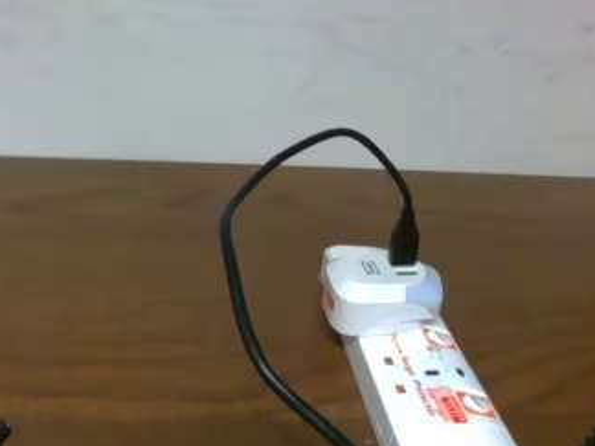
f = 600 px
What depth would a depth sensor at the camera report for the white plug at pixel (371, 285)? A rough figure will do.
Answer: 348 mm
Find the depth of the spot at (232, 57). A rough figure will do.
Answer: 577 mm
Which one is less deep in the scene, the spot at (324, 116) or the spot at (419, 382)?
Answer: The spot at (419, 382)
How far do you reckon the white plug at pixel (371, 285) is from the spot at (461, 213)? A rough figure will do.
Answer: 264 mm
